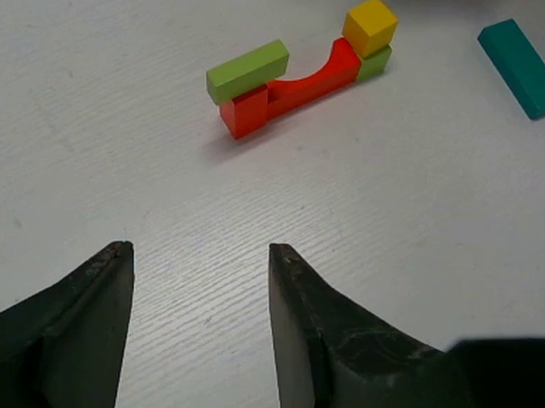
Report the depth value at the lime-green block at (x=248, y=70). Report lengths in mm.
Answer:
I'd say 323 mm.
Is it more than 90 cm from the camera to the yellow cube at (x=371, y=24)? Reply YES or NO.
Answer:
NO.
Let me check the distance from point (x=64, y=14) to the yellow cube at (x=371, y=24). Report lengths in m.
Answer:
That's roughly 0.236 m.
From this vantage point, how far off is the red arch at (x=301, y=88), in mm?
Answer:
378 mm from the camera.
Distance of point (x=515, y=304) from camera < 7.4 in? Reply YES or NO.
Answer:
NO.
